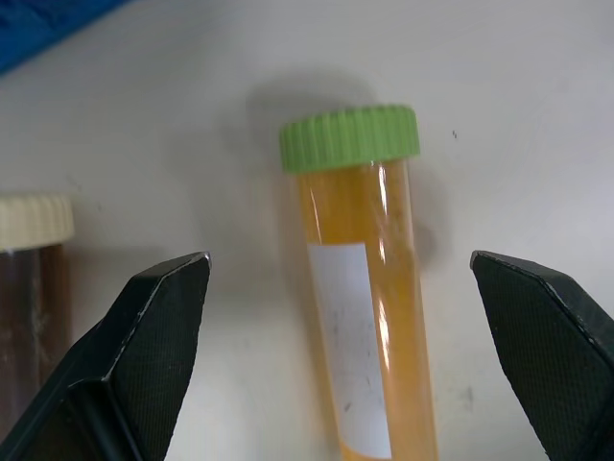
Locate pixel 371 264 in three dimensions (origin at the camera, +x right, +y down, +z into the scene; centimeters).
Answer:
(1.6, 0.8, 9.6)

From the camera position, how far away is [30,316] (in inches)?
4.25

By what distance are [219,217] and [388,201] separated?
0.05 m

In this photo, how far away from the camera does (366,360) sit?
0.10 meters

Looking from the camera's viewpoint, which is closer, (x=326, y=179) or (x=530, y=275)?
(x=530, y=275)

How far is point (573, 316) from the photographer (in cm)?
6.4

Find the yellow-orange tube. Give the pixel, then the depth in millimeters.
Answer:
[369, 317], 99 millimeters

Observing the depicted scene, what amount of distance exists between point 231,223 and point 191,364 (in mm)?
47

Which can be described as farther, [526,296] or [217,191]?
[217,191]

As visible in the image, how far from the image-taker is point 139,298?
69 mm

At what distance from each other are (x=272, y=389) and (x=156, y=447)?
0.06 metres

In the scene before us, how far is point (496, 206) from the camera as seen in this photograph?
114 millimetres

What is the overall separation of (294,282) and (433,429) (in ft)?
0.20

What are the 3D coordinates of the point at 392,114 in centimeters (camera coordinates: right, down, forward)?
(2.0, -2.8, 9.1)

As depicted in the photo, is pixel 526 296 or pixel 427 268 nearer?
pixel 526 296

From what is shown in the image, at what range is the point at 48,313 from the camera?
0.11m

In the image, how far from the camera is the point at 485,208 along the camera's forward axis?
114 millimetres

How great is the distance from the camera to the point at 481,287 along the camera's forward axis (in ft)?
0.32
